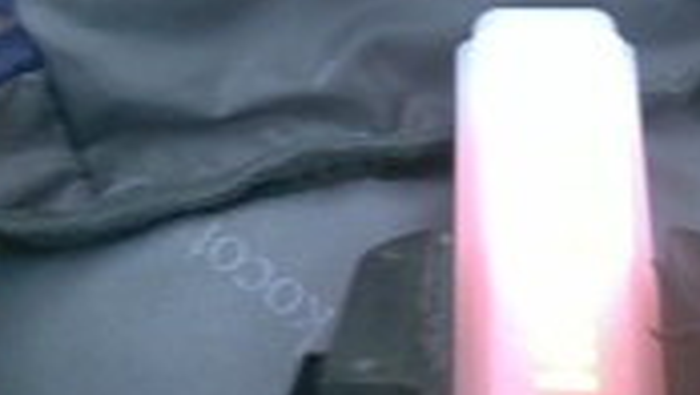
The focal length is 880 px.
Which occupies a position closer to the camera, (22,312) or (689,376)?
(689,376)

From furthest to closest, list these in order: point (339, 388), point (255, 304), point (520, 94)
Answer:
point (255, 304) → point (520, 94) → point (339, 388)

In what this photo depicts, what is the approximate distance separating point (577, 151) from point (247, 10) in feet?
0.217

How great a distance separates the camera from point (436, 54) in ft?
0.464

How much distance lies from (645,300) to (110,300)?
0.250ft

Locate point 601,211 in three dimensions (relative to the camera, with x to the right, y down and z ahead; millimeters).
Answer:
(26, 1, 88)

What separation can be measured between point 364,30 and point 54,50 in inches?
1.79

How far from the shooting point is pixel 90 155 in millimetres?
141

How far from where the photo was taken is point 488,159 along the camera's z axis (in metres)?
0.094

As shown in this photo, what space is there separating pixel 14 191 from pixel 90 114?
0.016 m

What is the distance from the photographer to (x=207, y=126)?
5.50 inches

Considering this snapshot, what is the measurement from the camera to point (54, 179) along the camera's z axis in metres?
0.140

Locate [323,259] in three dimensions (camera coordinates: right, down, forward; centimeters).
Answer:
(-0.3, 0.9, 12.9)

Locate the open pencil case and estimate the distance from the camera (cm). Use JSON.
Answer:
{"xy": [126, 114], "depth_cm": 13.9}

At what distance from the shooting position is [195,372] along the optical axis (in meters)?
0.121

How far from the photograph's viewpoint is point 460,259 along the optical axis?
0.300 ft

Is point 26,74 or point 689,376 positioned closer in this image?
point 689,376

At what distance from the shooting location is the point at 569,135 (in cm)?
9.3
